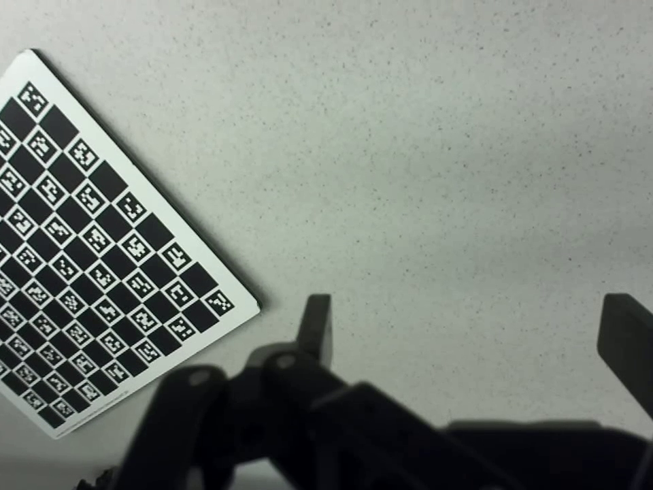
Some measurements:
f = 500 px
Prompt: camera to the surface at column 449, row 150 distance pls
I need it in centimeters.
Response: 39.5

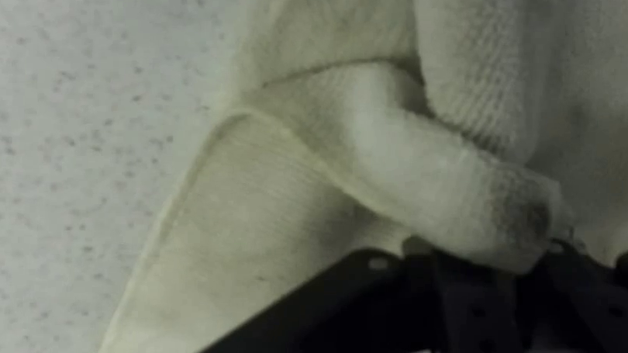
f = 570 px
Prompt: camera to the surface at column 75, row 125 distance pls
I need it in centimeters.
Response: 16.0

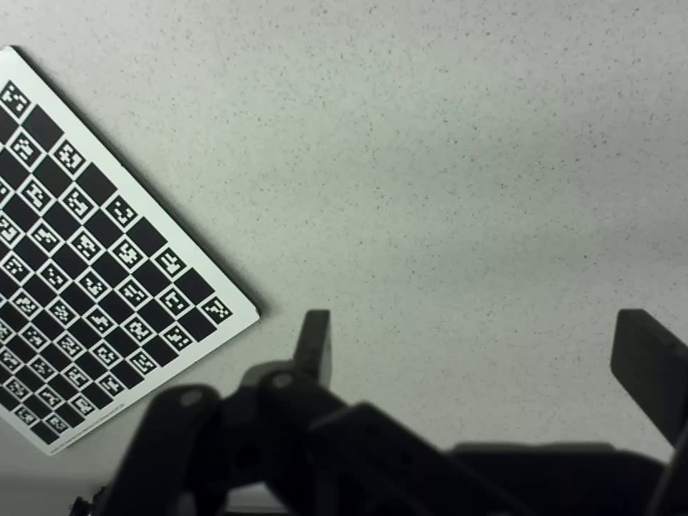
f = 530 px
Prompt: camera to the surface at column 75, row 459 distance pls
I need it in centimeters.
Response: 69.9

